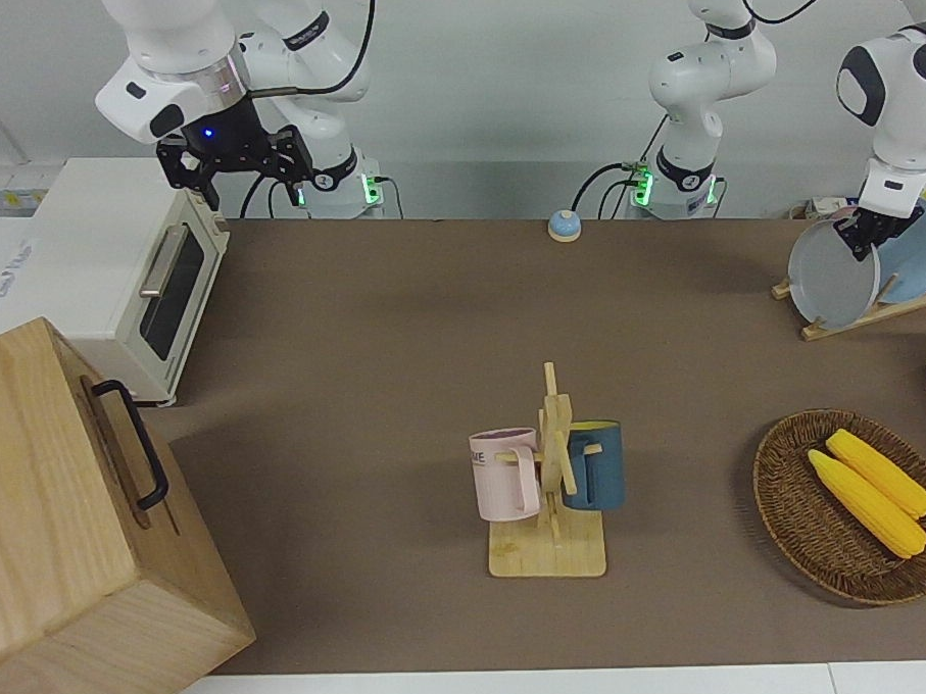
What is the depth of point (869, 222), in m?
0.927
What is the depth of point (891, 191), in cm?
81.9
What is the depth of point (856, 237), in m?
0.978
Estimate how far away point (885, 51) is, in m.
0.783
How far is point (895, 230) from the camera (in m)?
0.964
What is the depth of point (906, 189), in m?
0.814
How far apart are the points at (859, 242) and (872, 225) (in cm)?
4.6
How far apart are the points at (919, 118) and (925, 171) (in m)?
0.091
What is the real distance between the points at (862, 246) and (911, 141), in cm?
23.1
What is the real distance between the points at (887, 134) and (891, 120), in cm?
1.9
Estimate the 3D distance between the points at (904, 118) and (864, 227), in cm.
20.6
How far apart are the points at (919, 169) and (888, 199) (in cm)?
4.9
